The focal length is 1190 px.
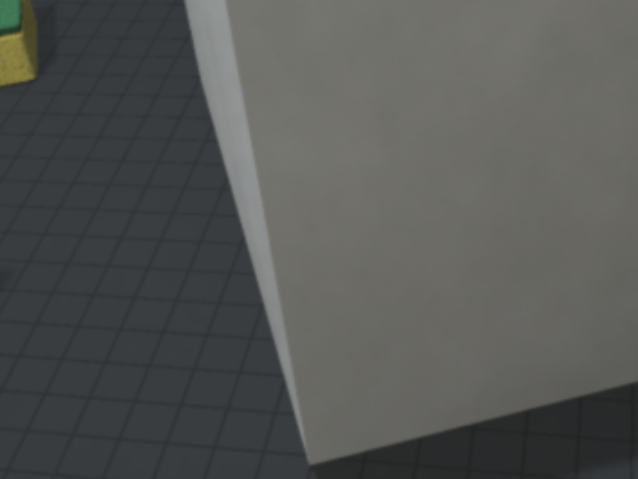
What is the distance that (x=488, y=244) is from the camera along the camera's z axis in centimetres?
42.6

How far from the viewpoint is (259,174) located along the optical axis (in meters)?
0.383

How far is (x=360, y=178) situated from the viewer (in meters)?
0.394

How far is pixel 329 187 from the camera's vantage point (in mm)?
393

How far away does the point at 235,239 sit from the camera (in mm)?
591

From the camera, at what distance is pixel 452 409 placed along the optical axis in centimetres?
47.8

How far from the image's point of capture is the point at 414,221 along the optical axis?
0.411 metres

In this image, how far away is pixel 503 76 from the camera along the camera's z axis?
381 mm

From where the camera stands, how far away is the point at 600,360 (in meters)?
0.480
